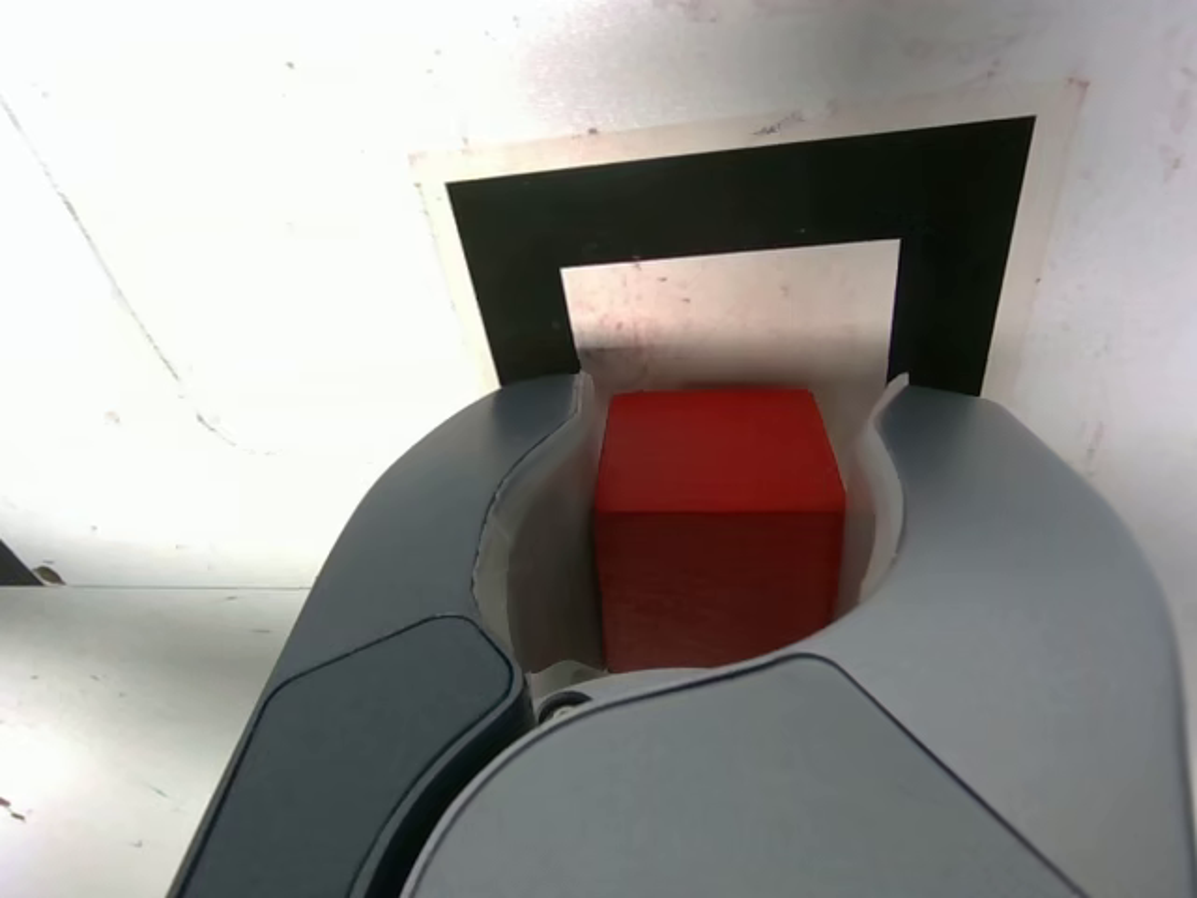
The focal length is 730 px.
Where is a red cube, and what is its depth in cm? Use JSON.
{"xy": [721, 491], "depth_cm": 11.8}
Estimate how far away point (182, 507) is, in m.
0.198
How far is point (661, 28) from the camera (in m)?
0.112
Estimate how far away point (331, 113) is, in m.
0.126
